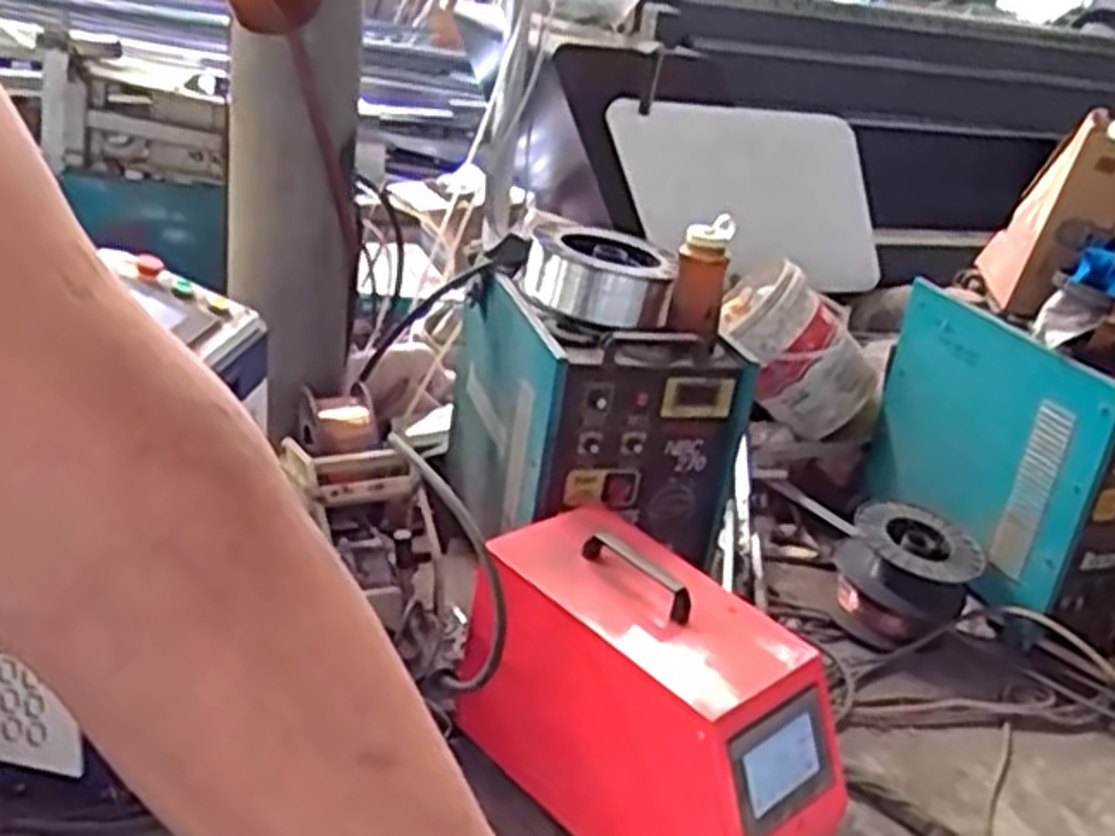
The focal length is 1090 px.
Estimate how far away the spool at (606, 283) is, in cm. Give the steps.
Endpoints: (527, 256), (670, 298)
Real size: about 27.0 cm
Size in pixels = sqrt((670 - 527)^2 + (298 - 256)^2) = 149 px
Distance from the camera = focal length * real size / size in pixels = 1090 * 27.0 / 149 = 197.5 cm
